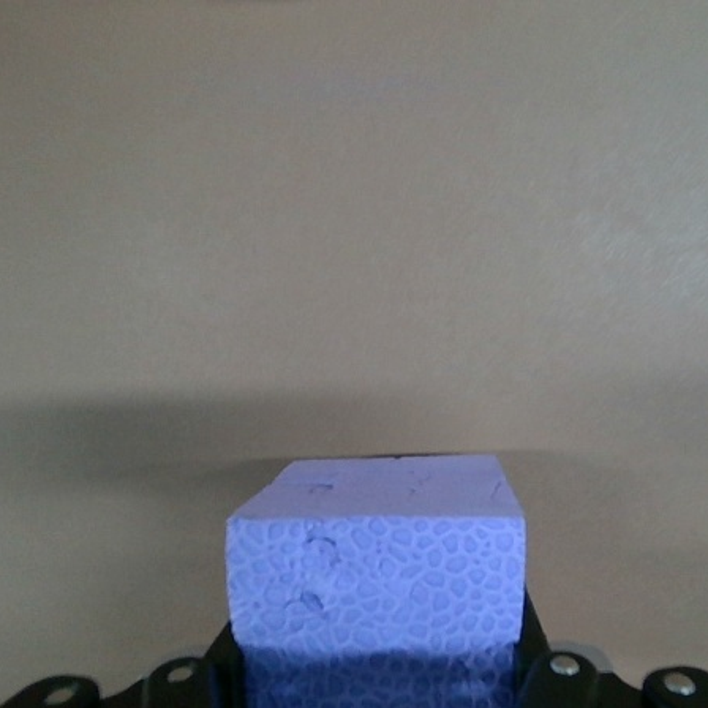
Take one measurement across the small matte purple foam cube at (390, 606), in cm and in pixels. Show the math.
Physical size ≈ 5.7 cm
Opposite edges: (231, 606), (522, 606)
Size in pixels = 522 - 231 = 291 px
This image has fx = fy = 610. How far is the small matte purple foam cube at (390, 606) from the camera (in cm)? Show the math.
Depth = focal length · physical size / size in pixels = 610 · 5.7 / 291 = 11.9 cm
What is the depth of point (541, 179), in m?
0.206
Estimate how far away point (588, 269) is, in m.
0.208
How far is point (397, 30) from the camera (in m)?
0.205
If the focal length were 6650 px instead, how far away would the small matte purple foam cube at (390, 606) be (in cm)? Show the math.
Depth = focal length · physical size / size in pixels = 6650 · 5.7 / 291 = 130.3 cm
